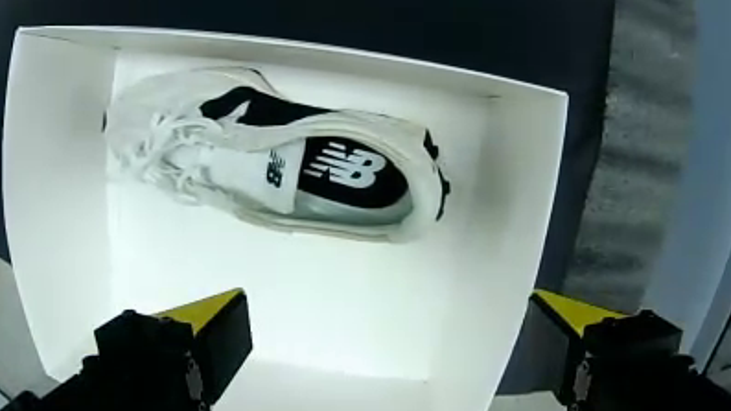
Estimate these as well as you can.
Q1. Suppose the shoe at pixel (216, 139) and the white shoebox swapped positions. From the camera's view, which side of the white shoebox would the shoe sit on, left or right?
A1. right

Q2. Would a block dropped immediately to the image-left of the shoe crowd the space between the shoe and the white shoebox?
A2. no

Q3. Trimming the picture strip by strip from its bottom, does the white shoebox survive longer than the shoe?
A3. no

